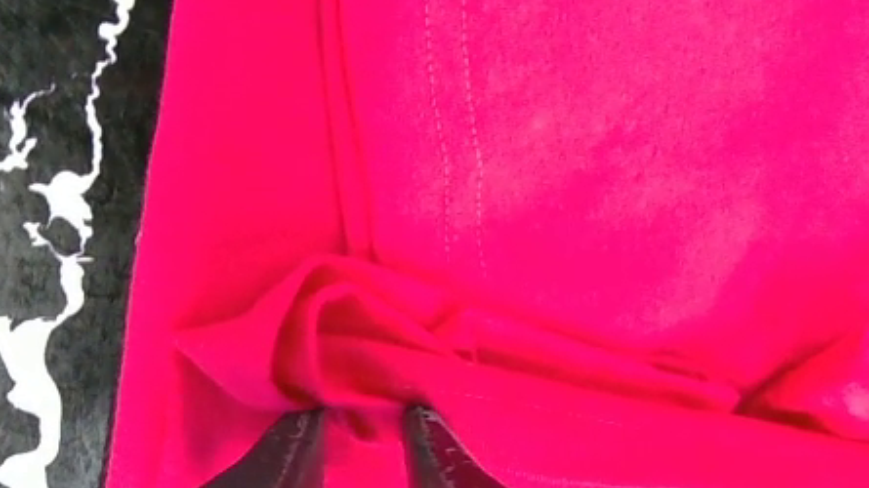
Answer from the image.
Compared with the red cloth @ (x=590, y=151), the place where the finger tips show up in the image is lower.
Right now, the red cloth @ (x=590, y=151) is 6.9 centimeters from the gripper tips.
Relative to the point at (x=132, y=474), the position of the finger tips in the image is higher.
